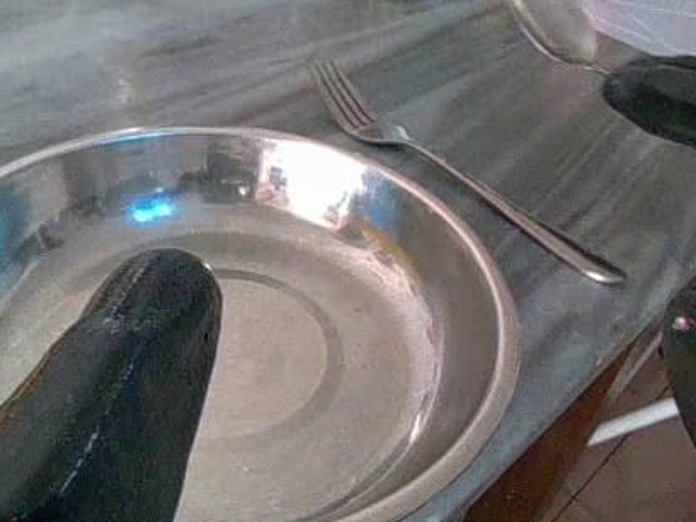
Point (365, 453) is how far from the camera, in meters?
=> 0.190 m
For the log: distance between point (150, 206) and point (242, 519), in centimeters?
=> 11.3 cm
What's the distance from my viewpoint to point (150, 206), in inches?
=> 9.4 in
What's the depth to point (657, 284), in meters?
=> 0.271 m
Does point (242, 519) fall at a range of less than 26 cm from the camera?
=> Yes
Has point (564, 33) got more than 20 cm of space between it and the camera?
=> Yes
